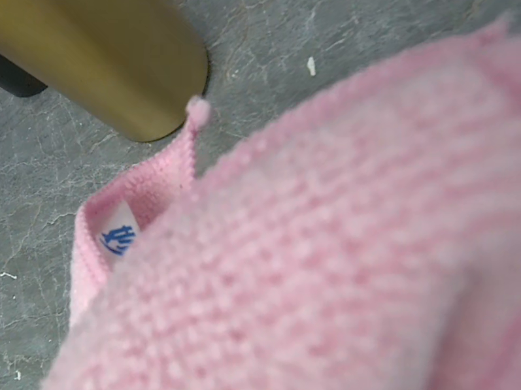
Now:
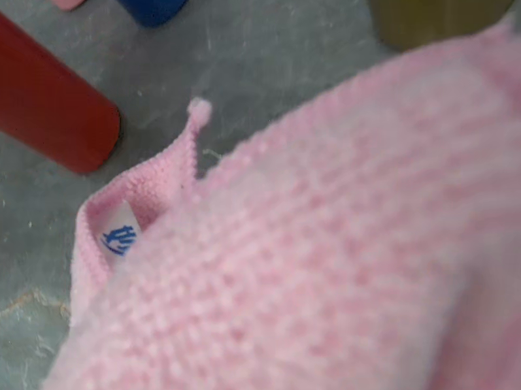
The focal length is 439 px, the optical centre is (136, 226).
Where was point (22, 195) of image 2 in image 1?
out of view
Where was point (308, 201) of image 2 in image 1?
moved
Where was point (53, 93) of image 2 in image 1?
out of view
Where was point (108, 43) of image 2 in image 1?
out of view
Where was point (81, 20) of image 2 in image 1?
out of view
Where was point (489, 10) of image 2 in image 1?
[187, 94]
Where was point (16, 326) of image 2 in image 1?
out of view
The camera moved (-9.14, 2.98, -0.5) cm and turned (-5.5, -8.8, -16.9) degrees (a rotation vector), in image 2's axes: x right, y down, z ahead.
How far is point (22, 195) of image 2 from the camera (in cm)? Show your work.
In image 1: out of view, so can't triangulate
Estimated depth ≈ 41.0 cm
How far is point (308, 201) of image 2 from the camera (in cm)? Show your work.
In image 1: it moved, so can't triangulate
Estimated depth ≈ 4.6 cm
